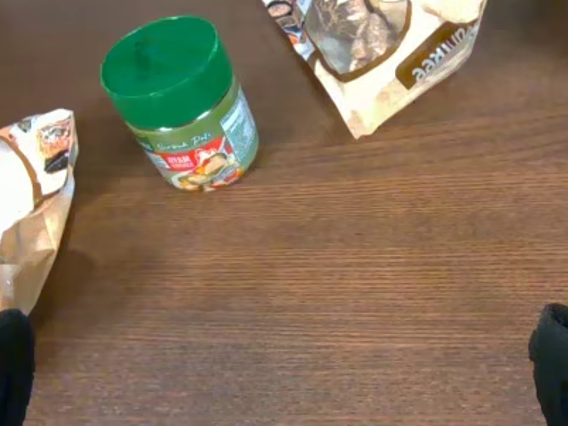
[request] Is the green-lidded jar right of the gripper or left of it?
[reply] left
[request] what move, relative to the hand itself, reaches the pale snack bag at x=381, y=30
[centimetres]
[reply] 5.1 cm to the right, 2.4 cm up, 23.4 cm forward
[request] How far forward along the tool axis does the green-lidded jar sit relative to the gripper's fingertips? [centimetres]
[reply] 15.5 cm
